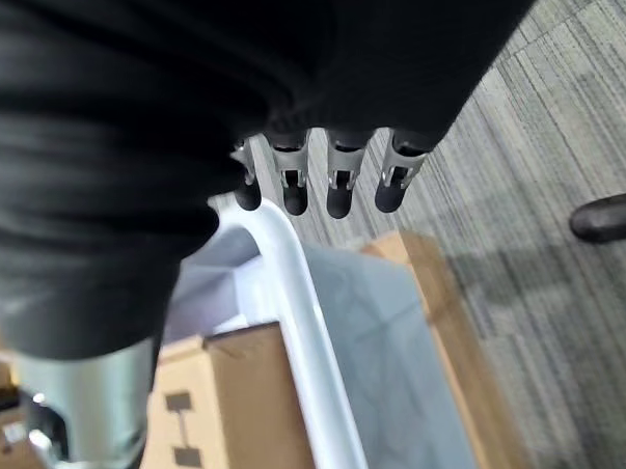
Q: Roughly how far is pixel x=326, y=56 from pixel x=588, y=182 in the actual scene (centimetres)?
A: 60.0 centimetres
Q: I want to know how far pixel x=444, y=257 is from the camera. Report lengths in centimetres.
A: 60.7 centimetres
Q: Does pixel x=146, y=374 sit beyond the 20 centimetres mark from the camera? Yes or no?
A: no
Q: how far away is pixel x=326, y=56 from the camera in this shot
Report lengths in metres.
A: 0.068 metres
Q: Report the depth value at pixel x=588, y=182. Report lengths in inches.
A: 20.1 inches
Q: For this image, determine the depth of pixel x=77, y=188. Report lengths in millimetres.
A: 55 millimetres
